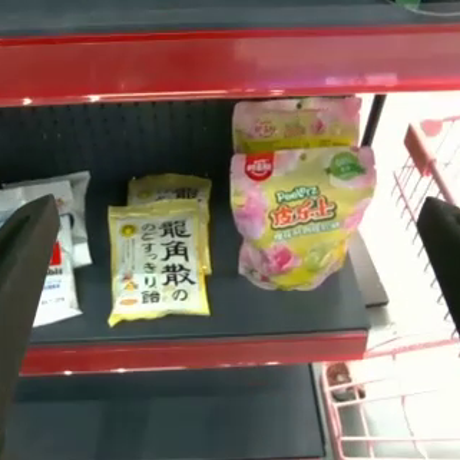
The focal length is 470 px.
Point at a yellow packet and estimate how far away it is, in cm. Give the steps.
Location: (155, 228)
Endpoints: (112, 265), (198, 257)
Size in pixels = sqrt((198 - 112)^2 + (265 - 257)^2) = 86 px
True size ≈ 12.0 cm
Distance = focal length * true size / size in pixels = 470 * 12.0 / 86 = 65.6 cm
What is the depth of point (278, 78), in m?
0.293
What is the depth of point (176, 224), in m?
0.679
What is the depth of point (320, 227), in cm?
58.3
